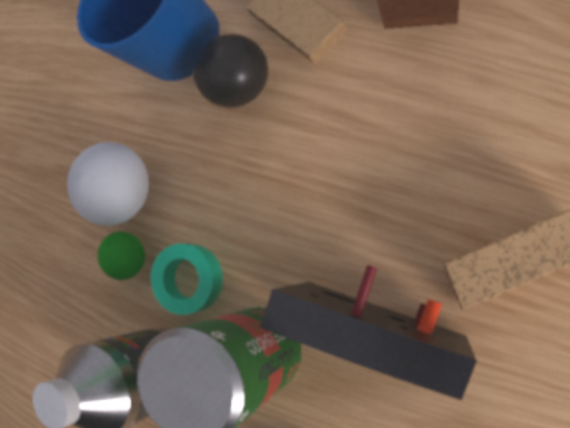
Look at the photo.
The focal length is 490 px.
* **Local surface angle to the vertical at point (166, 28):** 2 deg
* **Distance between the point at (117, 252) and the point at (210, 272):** 3.0 in
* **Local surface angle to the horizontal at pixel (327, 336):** 0 deg
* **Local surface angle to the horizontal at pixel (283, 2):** 0 deg
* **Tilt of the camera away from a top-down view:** 18 deg
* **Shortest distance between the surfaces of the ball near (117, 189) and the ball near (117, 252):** 0.2 in
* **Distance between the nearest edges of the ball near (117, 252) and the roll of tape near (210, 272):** 0.5 in
